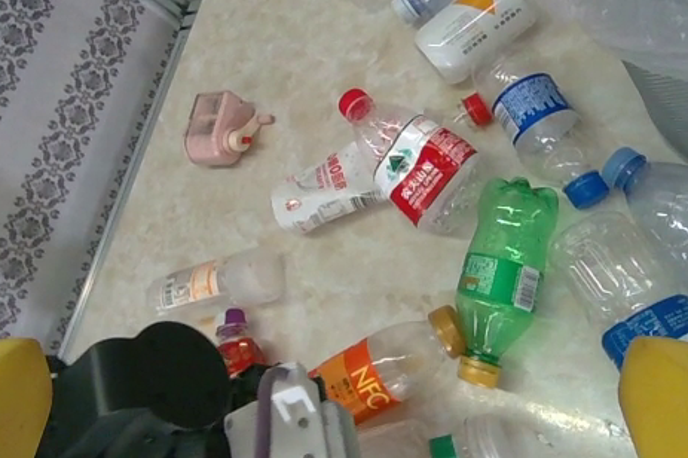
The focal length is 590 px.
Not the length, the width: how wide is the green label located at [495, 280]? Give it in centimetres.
3.3 centimetres
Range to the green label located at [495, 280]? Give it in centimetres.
43.4 centimetres
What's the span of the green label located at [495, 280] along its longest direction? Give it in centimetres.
5.5 centimetres
